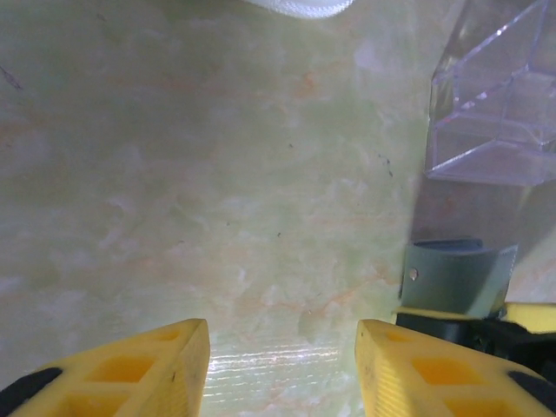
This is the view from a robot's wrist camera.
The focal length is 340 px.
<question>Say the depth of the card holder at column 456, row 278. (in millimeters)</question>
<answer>Roughly 197 mm.</answer>
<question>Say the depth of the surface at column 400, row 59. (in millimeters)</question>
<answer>Roughly 201 mm.</answer>
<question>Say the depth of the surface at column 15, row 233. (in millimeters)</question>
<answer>Roughly 144 mm.</answer>
